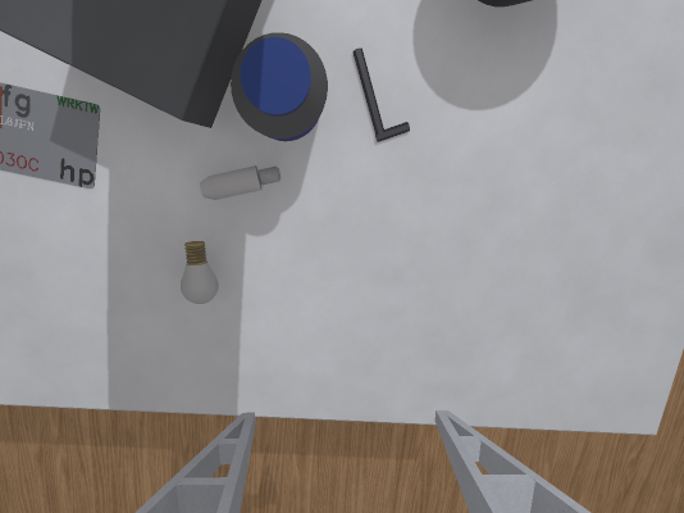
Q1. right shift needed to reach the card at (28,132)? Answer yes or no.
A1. no

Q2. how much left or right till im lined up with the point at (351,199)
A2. right 1.6cm

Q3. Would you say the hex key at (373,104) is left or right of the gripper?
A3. right

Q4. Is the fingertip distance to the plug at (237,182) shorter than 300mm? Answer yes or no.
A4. yes

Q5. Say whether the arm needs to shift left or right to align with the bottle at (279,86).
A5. left

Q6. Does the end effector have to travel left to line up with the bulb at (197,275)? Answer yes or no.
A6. yes

